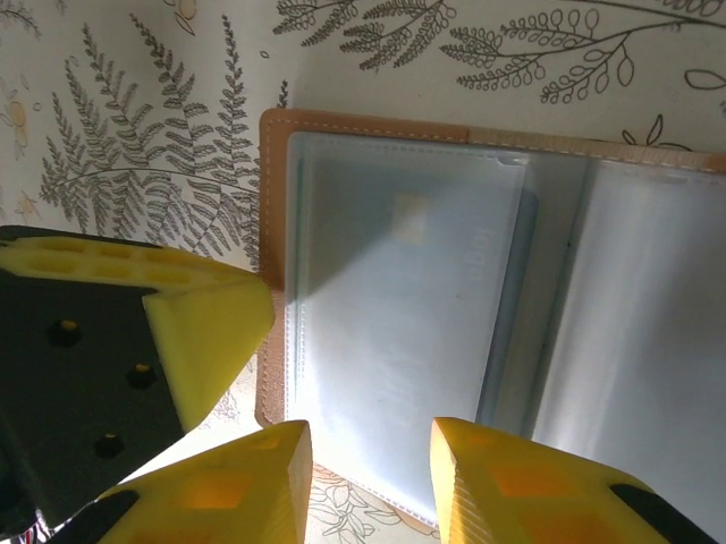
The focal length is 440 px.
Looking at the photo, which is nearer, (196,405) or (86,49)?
(196,405)

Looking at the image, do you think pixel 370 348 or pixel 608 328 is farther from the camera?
pixel 370 348

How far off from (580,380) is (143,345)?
3.59 inches

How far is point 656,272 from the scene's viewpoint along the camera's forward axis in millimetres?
78

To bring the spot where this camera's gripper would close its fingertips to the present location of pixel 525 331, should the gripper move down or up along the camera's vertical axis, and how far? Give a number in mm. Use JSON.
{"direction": "up", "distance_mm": 23}

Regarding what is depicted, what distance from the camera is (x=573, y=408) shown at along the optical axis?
9.2 centimetres

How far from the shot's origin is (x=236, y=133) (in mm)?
135

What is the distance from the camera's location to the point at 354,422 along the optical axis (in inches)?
4.92

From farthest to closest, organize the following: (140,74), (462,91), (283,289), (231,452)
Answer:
(140,74), (283,289), (462,91), (231,452)

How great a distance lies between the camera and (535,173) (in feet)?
0.275

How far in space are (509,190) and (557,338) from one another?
0.103 ft

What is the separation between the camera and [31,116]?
19.4 centimetres

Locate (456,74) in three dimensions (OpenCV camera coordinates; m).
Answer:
(0.020, -0.044, 0.097)

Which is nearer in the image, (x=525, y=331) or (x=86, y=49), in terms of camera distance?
(x=525, y=331)

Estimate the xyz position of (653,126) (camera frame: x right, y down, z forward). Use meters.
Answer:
(0.053, -0.027, 0.081)

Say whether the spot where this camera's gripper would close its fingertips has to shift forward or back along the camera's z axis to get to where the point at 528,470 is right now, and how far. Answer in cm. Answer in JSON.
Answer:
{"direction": "back", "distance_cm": 2.3}

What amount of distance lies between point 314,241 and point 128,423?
6.0 cm

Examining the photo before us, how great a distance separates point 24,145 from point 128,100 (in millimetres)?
88

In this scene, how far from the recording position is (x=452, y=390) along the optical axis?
0.105 meters

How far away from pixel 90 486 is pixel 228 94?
0.356 ft

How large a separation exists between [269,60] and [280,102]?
0.012 metres

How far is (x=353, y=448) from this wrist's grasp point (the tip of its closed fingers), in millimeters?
39

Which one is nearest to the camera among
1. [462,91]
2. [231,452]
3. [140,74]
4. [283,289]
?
[231,452]

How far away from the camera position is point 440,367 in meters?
0.105

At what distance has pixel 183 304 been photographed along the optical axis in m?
0.096

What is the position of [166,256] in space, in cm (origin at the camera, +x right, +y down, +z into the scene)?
(-5.7, -0.4, 12.6)

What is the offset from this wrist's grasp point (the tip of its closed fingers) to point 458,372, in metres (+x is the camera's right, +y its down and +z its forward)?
(0.020, -0.012, 0.009)
